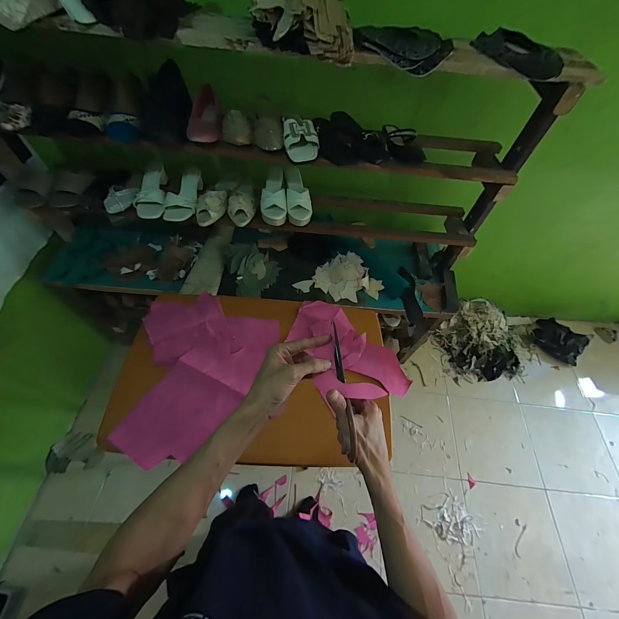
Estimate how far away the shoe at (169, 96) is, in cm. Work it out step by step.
Edge pixels: (173, 60), (158, 142)
Actual span across the view ≈ 21.5 cm
Span in the image = √((173 - 158)² + (142 - 60)²) = 83 px
Focal length ≈ 290 px
Depth = focal length × actual span / span in the image = 290 × 21.5 / 83 = 75.1 cm
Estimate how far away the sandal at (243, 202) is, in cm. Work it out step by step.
Edge pixels: (242, 183), (242, 227)
Actual span across the view ≈ 14.8 cm
Span in the image = 227 - 183 = 44 px
Depth = focal length × actual span / span in the image = 290 × 14.8 / 44 = 97.5 cm
